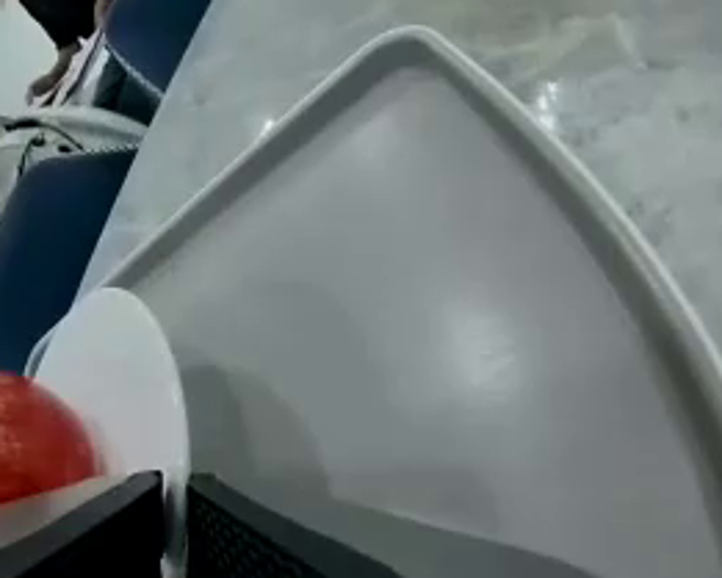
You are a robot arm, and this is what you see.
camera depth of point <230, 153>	27.9 centimeters.
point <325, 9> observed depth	28.1 centimeters.
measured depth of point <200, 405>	18.9 centimeters.
